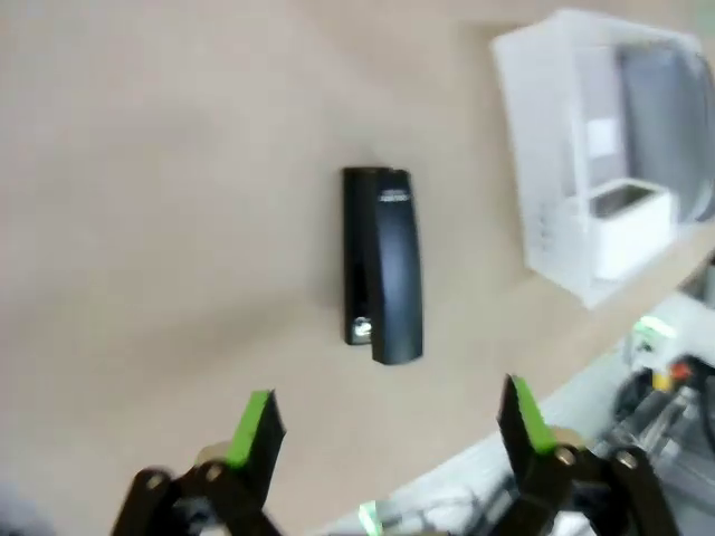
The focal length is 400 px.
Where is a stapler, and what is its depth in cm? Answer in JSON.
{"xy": [382, 265], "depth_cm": 22.4}
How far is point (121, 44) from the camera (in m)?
0.163
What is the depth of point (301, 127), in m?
0.225
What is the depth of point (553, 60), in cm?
21.8
